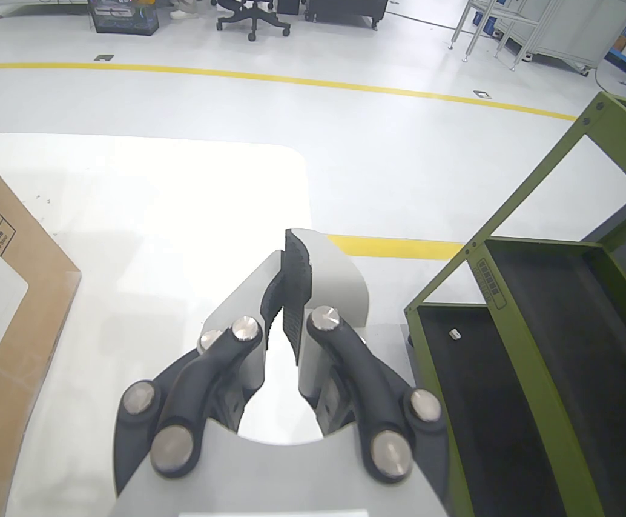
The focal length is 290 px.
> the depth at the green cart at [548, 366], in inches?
Estimated at 20.8 inches.
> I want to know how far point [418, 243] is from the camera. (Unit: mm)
Roughly 1260 millimetres.
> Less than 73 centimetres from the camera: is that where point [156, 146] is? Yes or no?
yes
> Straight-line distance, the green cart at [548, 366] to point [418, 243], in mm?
About 773 millimetres, straight-line.
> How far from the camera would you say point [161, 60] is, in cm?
Somewhere near 182.7 centimetres.
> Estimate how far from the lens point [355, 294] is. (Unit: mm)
Around 102 millimetres.
